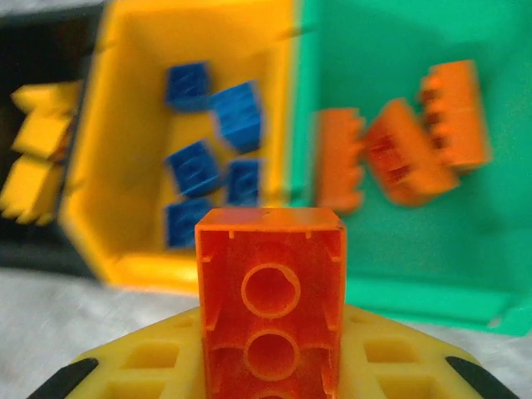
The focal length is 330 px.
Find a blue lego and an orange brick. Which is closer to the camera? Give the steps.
Blue lego: at (235, 105), depth ≈ 21.0 cm
Orange brick: at (272, 263), depth ≈ 6.4 cm
Depths: 6.4 < 21.0
Closer: orange brick
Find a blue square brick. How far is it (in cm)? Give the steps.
Location: (187, 89)
Endpoints: (187, 64), (187, 111)
Span in the image = 111 - 64 = 47 px
Real span ≈ 3.5 cm
Depth = focal length * real span / span in the image = 330 * 3.5 / 47 = 24.6 cm
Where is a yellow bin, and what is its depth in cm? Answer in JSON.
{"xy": [120, 186], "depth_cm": 20.6}
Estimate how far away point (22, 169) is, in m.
0.25
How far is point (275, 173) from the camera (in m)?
0.16
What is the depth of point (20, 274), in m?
0.27
